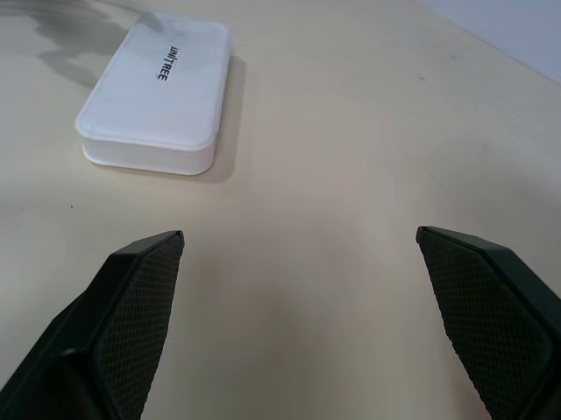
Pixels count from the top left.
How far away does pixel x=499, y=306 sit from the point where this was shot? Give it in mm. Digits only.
66
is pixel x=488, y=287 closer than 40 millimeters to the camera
no
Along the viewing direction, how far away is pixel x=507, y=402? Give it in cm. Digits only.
6.4
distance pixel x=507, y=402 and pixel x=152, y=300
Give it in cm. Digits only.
7.4
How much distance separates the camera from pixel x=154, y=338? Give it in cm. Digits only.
7.8
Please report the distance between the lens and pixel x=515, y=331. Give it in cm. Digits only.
6.2
